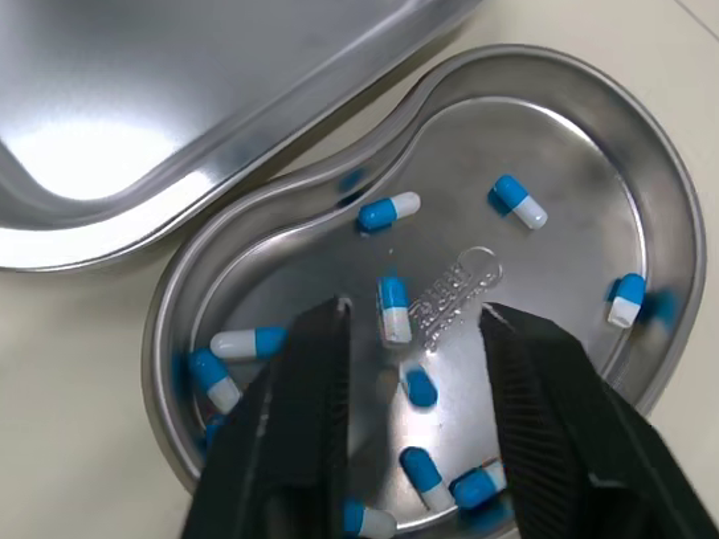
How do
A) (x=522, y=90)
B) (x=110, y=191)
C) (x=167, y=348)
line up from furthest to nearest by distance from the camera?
(x=522, y=90) → (x=110, y=191) → (x=167, y=348)

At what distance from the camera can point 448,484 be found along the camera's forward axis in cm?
14.9

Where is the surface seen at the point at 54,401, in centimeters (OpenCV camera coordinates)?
(-8.3, 3.6, 14.2)

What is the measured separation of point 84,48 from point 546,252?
0.563 feet

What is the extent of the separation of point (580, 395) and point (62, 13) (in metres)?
0.199

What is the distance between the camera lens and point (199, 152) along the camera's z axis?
16.9cm

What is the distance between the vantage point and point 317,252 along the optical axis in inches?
6.56

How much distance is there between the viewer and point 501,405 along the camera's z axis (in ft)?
0.283

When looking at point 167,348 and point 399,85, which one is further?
point 399,85

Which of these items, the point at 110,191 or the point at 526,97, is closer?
the point at 110,191

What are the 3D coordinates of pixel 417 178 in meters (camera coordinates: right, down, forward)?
(0.020, -0.032, 0.180)

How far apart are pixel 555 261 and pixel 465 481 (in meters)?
0.082

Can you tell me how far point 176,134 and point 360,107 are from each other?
63mm

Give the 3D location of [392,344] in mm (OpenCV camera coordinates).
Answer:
(10, 24, 162)

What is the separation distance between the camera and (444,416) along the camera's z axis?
157 millimetres

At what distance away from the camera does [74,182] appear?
0.161 m

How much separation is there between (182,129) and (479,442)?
13.8 centimetres

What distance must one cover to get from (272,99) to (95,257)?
0.270ft

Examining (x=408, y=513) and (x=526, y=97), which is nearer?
(x=408, y=513)

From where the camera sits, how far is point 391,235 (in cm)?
17.3

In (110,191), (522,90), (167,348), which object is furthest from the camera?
(522,90)

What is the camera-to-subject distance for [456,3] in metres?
0.177

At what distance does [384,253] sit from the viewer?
171 millimetres
